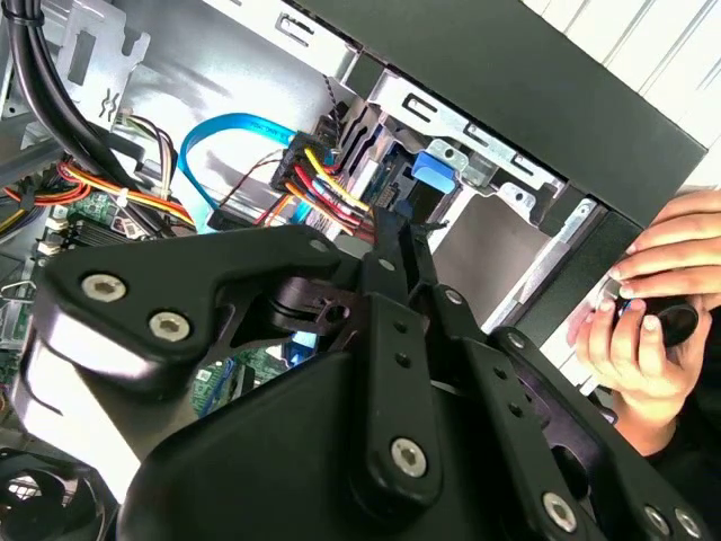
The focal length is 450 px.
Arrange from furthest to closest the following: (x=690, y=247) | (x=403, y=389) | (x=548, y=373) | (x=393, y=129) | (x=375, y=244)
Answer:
(x=690, y=247)
(x=393, y=129)
(x=375, y=244)
(x=548, y=373)
(x=403, y=389)

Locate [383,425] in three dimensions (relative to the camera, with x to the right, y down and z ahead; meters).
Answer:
(0.004, 0.023, 0.066)

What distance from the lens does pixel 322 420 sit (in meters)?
0.072

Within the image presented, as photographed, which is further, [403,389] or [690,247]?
[690,247]

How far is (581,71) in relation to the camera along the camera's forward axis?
14.6cm

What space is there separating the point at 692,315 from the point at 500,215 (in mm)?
232

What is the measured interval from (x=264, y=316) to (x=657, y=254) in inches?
14.58

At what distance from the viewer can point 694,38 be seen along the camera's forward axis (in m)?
0.314

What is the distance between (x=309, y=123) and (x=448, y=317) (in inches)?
9.18

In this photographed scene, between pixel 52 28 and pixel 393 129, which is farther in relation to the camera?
pixel 52 28

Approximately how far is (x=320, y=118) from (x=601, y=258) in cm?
18.1

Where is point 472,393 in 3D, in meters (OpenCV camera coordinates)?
(0.023, 0.026, 0.090)

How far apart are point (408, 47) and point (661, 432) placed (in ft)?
1.555

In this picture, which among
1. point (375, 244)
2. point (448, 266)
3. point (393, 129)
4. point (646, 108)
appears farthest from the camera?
point (448, 266)

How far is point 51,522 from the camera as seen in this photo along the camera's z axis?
1.079 ft

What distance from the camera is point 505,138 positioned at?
158 mm

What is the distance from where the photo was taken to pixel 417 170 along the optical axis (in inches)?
6.61

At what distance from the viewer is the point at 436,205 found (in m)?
0.184

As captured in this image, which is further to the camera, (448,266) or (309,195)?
(448,266)

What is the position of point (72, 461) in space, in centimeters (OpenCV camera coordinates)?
(-23.2, 15.7, 35.8)

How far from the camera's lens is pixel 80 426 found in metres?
0.070

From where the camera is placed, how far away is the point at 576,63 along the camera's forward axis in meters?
0.144
